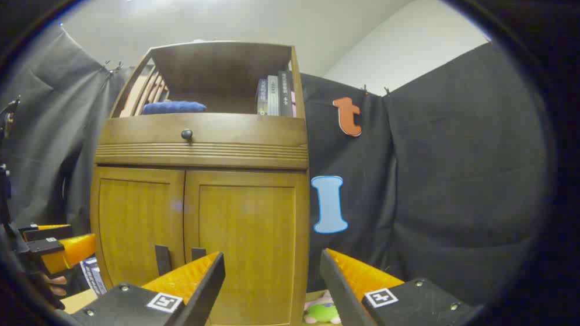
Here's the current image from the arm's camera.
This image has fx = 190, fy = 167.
point (213, 193) distance to camera ... 36.0 cm.
which farther point (174, 75) vs point (256, 219) ... Point (174, 75).
farther object (point (265, 232) | point (390, 176)) ... Point (390, 176).
range to point (187, 280) ... 8.3 cm.
camera depth of point (299, 44) ... 163.7 cm.
point (256, 219) → point (265, 232) length ... 3.7 cm.
